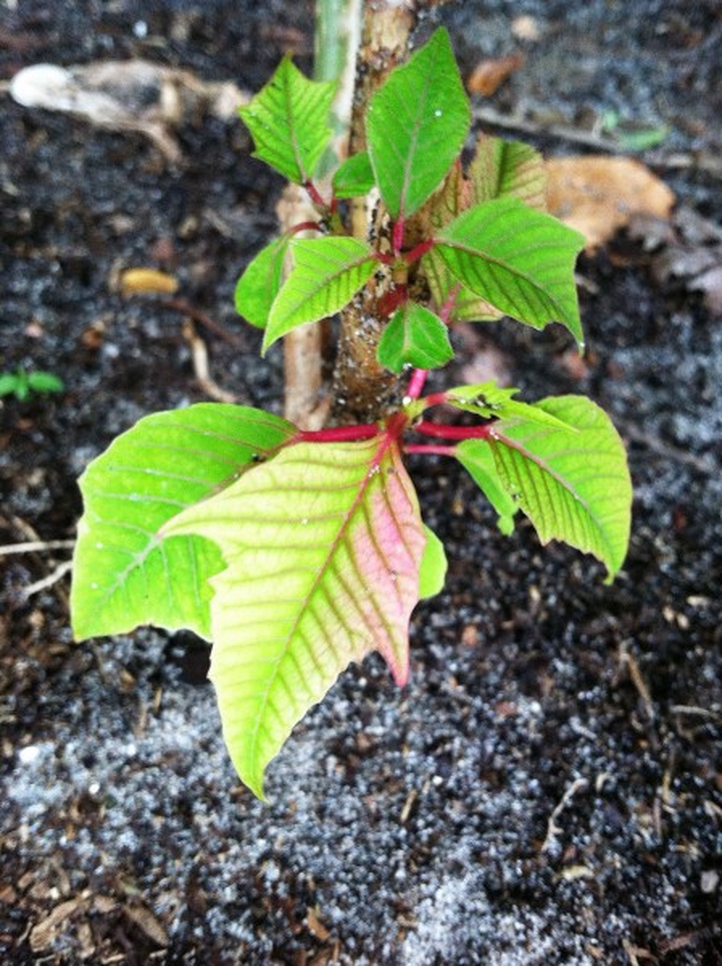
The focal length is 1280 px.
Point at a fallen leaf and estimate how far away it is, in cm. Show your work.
Pixel: (603, 195)
Endpoints: (547, 190), (674, 198)
Apparent size = sqrt((674 - 547)^2 + (198 - 190)^2) = 127 px
Physical size: about 5.2 cm
Depth = focal length * physical size / apparent size = 1280 * 5.2 / 127 = 52.4 cm
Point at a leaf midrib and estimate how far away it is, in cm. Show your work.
Pixel: (311, 594)
Endpoints: (253, 778), (385, 433)
Apparent size = sqrt((385 - 253)^2 + (778 - 433)^2) = 369 px
Physical size: about 8.8 cm
Depth = focal length * physical size / apparent size = 1280 * 8.8 / 369 = 30.5 cm
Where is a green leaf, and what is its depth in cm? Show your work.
Pixel: (305, 583)
Endpoints: (240, 776), (363, 441)
Apparent size = sqrt((363 - 240)^2 + (776 - 441)^2) = 357 px
Physical size: about 7.9 cm
Depth = focal length * physical size / apparent size = 1280 * 7.9 / 357 = 28.3 cm
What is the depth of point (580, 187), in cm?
52.7
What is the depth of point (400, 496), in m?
0.296
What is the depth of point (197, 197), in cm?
49.7
